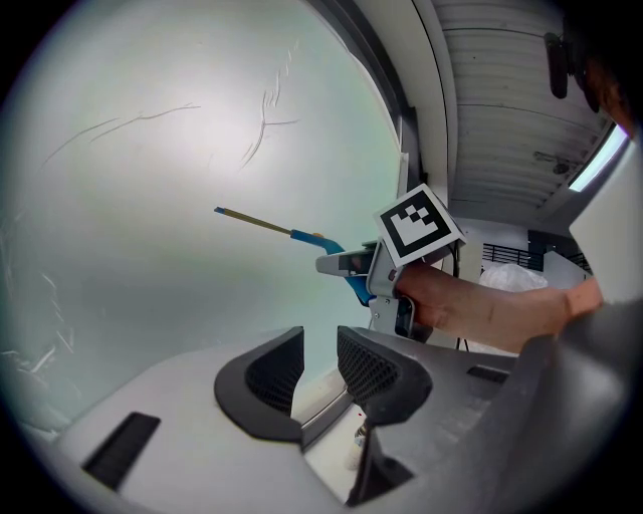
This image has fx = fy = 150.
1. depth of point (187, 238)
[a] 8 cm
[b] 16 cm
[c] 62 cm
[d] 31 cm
[b]
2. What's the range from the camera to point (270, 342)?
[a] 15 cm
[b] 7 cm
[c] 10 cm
[b]
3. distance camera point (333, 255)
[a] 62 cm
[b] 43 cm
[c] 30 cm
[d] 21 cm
[d]
